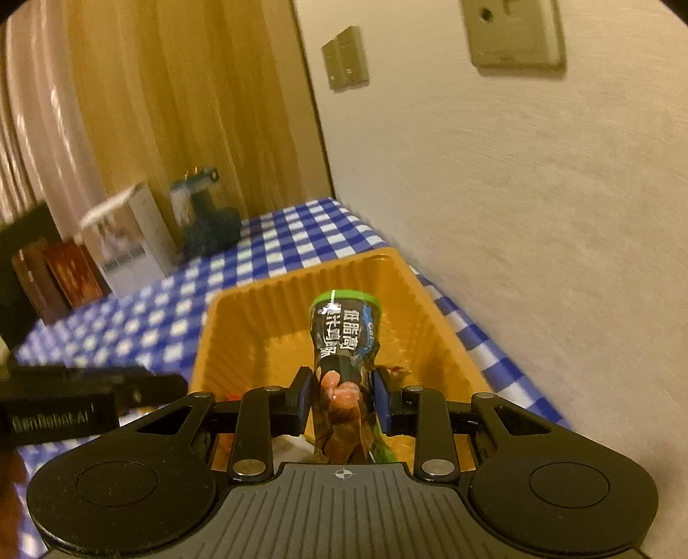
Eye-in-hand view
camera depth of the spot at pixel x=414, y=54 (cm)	24.3
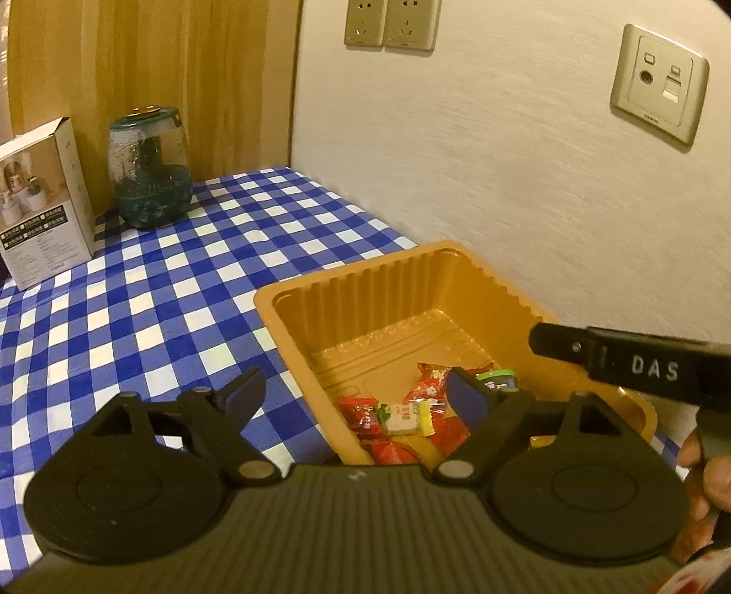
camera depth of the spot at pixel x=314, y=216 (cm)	48.9
